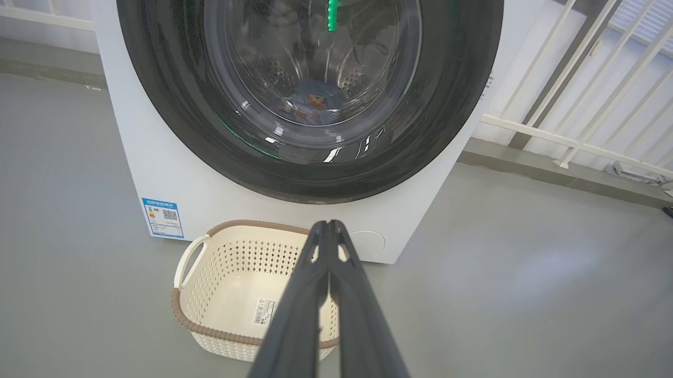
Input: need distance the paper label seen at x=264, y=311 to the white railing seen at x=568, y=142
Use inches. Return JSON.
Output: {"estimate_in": 60.5}
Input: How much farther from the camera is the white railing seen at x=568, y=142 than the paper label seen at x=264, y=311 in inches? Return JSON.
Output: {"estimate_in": 29.2}
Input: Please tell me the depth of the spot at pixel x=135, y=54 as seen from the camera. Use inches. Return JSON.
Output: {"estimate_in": 11.6}
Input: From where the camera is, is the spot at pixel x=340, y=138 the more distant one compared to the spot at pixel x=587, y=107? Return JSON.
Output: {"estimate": false}
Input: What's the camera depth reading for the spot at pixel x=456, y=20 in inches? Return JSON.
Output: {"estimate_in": 11.4}
